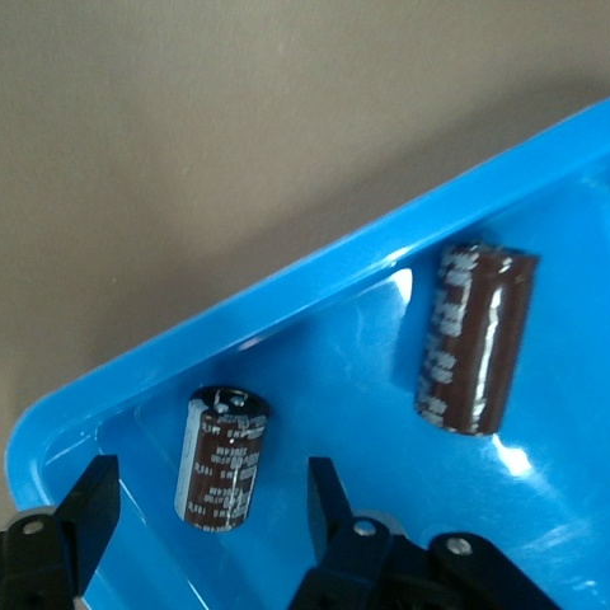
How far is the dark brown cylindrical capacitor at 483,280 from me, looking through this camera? 6.0 inches.
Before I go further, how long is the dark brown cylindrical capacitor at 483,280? 2.4 inches.
